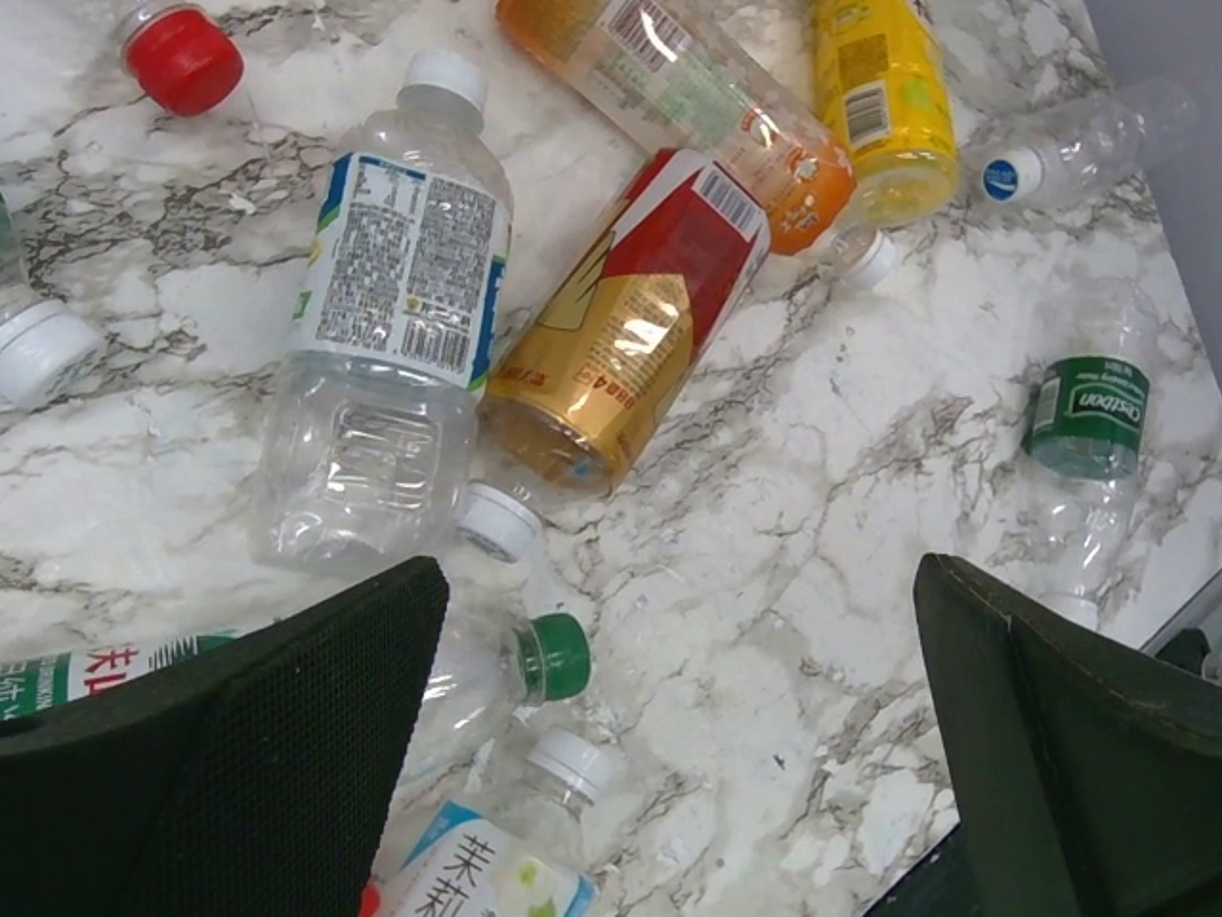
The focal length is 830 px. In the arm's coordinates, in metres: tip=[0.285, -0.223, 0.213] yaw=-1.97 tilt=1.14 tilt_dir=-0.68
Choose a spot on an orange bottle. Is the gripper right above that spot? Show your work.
Orange bottle: at (640, 52)
Where the gripper would land: (421, 603)
Offset right in the picture ~ 0.063 m
Offset up in the picture ~ 0.229 m
Picture right, in the arm's axes = (cos(yaw), sin(yaw)) = (cos(-1.97), sin(-1.97)) = (-0.389, -0.921)
Picture up, in the arm's axes = (-sin(yaw), cos(yaw)) = (0.921, -0.389)
Move = offset right * picture right + offset up * picture up = 0.063 * (-0.389, -0.921) + 0.229 * (0.921, -0.389) = (0.186, -0.147) m
Target = tip + move = (0.285, -0.223) + (0.186, -0.147) = (0.471, -0.370) m
Distance to move = sqrt(0.186**2 + (-0.147)**2) = 0.237 m
Lined up (within 0.02 m)? 0.237 >= 0.02, so no
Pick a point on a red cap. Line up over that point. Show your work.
Red cap: at (184, 62)
Where the gripper would land: (421, 603)
Offset right in the picture ~ -0.095 m
Offset up in the picture ~ 0.169 m
Picture right, in the arm's axes = (cos(yaw), sin(yaw)) = (cos(-1.97), sin(-1.97)) = (-0.389, -0.921)
Picture up, in the arm's axes = (-sin(yaw), cos(yaw)) = (0.921, -0.389)
Move = offset right * picture right + offset up * picture up = -0.095 * (-0.389, -0.921) + 0.169 * (0.921, -0.389) = (0.193, 0.022) m
Target = tip + move = (0.285, -0.223) + (0.193, 0.022) = (0.478, -0.201) m
Distance to move = sqrt(0.193**2 + 0.022**2) = 0.194 m
Lined up before the move (within 0.02 m)? 0.194 >= 0.02, so no
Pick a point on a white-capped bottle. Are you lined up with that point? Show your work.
White-capped bottle: at (380, 373)
Where the gripper would land: (421, 603)
Offset right in the picture ~ -0.030 m
Offset up in the picture ~ 0.070 m
Picture right, in the arm's axes = (cos(yaw), sin(yaw)) = (cos(-1.97), sin(-1.97)) = (-0.389, -0.921)
Picture up, in the arm's axes = (-sin(yaw), cos(yaw)) = (0.921, -0.389)
Move = offset right * picture right + offset up * picture up = -0.030 * (-0.389, -0.921) + 0.070 * (0.921, -0.389) = (0.076, 0.000) m
Target = tip + move = (0.285, -0.223) + (0.076, 0.000) = (0.361, -0.223) m
Distance to move = sqrt(0.076**2 + 0.000**2) = 0.076 m
Lined up (within 0.02 m)? 0.076 >= 0.02, so no
